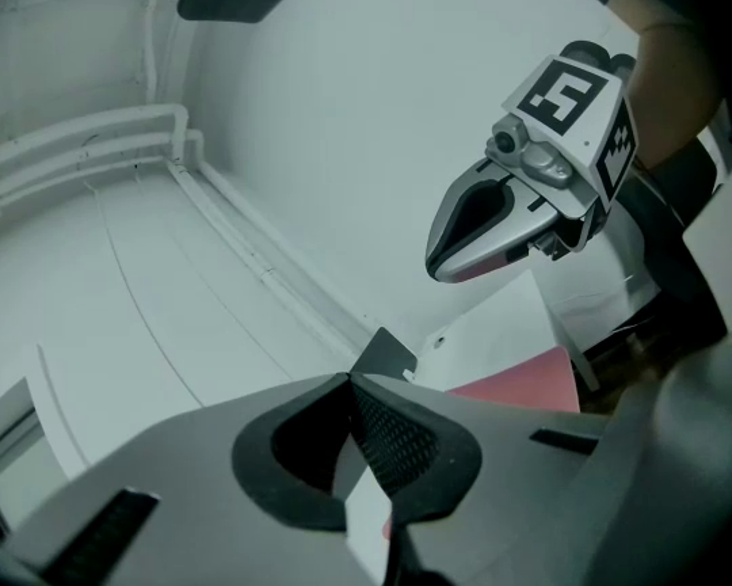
Give the depth of the point at (495, 326) relative to the camera. Measure in cm. Tell me briefly.
66.0 cm or so.
Give the depth of the point at (480, 240) relative to the camera. Measure in cm. Tell me briefly.
14.1 cm or so.
Give the depth of the point at (258, 182) relative to the camera. Measure in cm. Tell me briefly.
94.5 cm or so.
Give the depth of the point at (510, 281) relative to the camera. Measure in cm. Tell me briefly.
74.2 cm or so.
Give the depth of the point at (330, 216) relative to the camera. Measure in cm. Tell me briefly.
90.9 cm or so.
Give the depth of the point at (498, 319) relative to the camera. Measure in cm. Tell me briefly.
67.1 cm or so.
What distance is the point at (186, 404) from the camera at? Measure in cm. Tell me briefly.
Somewhere near 43.8 cm.
